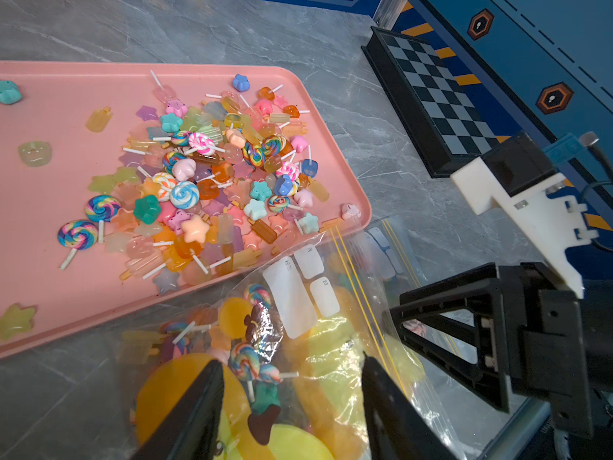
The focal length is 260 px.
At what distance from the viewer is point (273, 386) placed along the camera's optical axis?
18.6cm

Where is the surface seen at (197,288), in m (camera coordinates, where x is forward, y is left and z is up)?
(0.217, 0.094, -0.047)

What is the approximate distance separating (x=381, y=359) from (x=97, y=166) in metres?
0.304

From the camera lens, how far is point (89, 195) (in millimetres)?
224

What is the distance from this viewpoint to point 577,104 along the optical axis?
0.437 meters

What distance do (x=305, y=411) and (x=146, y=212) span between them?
0.636ft

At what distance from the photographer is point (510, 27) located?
482 millimetres

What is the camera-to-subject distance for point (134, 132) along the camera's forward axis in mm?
267

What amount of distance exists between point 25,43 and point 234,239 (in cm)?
31.7

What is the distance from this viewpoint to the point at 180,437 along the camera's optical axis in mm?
60

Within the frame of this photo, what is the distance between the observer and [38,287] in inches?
7.25

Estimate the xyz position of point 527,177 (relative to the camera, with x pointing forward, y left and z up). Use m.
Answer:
(0.159, -0.130, 0.029)

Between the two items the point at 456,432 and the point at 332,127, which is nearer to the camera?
the point at 456,432

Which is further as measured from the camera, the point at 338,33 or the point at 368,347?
the point at 338,33

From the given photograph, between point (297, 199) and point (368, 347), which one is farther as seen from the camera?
point (297, 199)

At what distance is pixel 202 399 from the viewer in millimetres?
72

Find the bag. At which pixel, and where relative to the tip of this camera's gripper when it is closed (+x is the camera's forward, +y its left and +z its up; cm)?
(333, 350), offset (10.5, -2.4, -3.8)

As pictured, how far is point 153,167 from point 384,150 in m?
0.324
